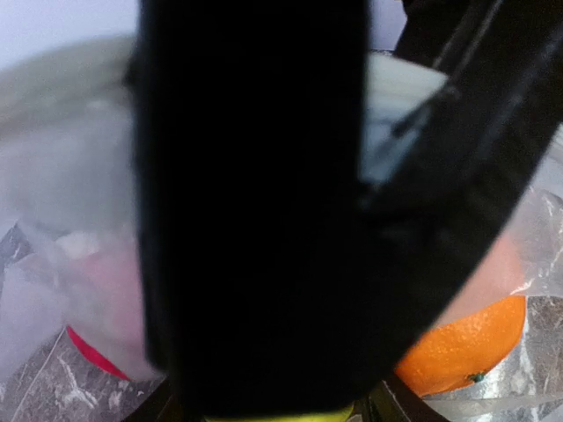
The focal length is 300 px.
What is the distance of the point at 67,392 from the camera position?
0.545 ft

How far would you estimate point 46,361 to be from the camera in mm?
186

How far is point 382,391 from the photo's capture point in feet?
0.241

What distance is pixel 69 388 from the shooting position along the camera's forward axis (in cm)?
16.8

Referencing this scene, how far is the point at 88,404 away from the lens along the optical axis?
159mm

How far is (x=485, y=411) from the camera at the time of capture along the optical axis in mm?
112

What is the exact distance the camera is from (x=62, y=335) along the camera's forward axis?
20.3cm

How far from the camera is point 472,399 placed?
0.119 m
